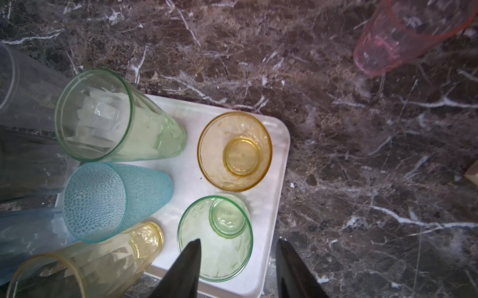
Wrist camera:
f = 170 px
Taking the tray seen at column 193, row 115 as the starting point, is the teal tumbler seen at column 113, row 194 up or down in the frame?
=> down
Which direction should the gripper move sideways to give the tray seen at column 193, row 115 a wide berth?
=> right
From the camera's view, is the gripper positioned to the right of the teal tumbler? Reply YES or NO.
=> YES
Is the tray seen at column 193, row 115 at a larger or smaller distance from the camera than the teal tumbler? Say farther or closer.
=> farther
